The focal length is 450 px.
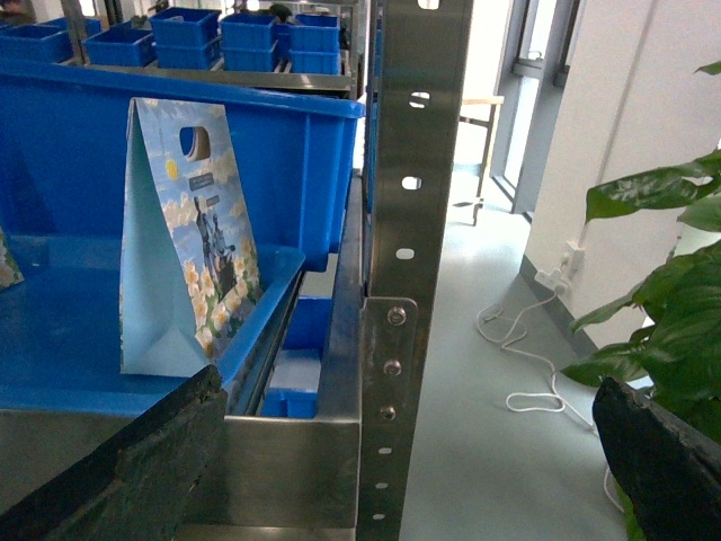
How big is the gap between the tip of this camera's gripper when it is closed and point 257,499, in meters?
0.161

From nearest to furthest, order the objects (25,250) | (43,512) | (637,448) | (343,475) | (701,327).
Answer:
(43,512), (637,448), (343,475), (25,250), (701,327)

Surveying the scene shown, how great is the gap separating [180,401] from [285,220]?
14.89 inches

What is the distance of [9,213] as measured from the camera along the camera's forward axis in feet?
1.430

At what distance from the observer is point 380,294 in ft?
1.045

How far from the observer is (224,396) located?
0.334ft

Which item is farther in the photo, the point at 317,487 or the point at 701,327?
the point at 701,327

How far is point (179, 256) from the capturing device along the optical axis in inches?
9.38

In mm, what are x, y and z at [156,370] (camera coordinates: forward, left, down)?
(262, 126, 53)

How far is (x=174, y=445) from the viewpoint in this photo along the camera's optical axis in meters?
0.078

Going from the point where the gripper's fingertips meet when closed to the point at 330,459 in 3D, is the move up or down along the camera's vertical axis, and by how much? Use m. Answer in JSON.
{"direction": "down", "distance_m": 0.063}

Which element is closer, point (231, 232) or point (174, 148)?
point (174, 148)

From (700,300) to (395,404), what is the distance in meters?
0.721

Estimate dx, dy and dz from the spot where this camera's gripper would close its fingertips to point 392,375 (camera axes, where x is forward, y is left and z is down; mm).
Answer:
(249, -8, 52)

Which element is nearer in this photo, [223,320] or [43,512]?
[43,512]

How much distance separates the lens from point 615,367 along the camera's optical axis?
894mm

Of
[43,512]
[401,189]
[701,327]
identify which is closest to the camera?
[43,512]

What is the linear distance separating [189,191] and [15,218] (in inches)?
11.84

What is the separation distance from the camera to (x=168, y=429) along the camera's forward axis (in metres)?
0.076

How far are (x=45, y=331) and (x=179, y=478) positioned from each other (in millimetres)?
325

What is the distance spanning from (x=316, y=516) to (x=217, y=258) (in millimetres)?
167

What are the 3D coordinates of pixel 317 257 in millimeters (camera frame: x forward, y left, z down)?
(476, 57, -24)

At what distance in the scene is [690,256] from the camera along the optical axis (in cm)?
84.9

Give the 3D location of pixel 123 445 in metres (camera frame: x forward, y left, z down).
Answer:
(0.072, 0.040, 0.027)

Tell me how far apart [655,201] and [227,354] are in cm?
83.9

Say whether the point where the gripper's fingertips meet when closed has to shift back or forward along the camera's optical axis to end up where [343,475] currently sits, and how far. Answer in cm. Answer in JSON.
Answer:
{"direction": "forward", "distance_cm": 11.8}

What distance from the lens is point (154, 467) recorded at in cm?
7.3
